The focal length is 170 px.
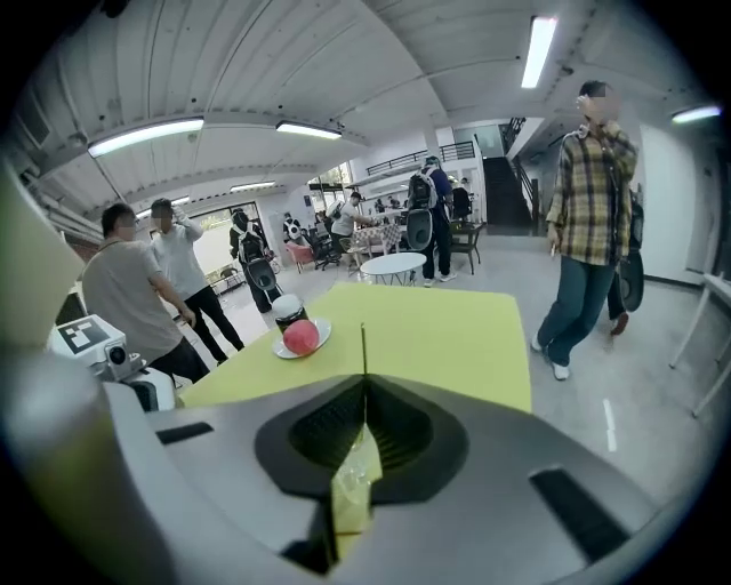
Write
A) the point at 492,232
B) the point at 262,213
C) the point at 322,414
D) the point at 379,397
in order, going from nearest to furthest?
the point at 322,414
the point at 379,397
the point at 492,232
the point at 262,213

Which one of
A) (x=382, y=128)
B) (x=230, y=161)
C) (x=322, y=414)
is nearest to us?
(x=322, y=414)

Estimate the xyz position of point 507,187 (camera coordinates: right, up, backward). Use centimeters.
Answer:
(346.0, 245.4, -311.7)

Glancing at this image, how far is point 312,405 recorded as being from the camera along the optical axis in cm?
6.7

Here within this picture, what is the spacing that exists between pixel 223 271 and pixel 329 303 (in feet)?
15.384

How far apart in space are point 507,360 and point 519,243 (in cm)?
388.6

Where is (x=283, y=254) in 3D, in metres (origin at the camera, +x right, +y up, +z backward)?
(-2.273, 0.954, -4.461)

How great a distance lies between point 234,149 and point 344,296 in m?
3.122

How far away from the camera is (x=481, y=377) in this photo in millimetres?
219

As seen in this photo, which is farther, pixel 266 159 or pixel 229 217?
pixel 229 217

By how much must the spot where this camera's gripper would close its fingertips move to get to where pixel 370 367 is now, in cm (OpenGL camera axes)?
(1.6, -9.0, -18.9)

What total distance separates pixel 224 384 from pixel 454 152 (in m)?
6.290

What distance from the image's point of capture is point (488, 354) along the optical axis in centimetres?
25.1

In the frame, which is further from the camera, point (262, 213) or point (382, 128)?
point (262, 213)

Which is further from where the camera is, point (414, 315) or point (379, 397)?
point (414, 315)

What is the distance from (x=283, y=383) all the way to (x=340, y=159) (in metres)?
4.448

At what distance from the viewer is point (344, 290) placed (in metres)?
0.625

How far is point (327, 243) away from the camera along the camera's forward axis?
3.638 meters

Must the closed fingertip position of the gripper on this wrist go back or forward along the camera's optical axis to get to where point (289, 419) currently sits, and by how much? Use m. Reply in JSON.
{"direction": "back", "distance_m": 0.052}

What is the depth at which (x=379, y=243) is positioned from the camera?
3057 millimetres

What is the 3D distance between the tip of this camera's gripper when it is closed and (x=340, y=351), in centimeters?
25.9

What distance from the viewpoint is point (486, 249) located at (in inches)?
109.54

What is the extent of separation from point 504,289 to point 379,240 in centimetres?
206.3

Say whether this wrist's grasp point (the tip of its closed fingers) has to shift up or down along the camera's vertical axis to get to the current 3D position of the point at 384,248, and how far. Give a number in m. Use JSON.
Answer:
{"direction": "up", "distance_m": 0.733}

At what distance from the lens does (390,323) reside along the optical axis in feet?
1.309

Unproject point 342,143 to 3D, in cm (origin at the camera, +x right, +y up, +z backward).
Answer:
(-45.4, 279.5, -271.2)

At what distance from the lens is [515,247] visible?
2.602 m
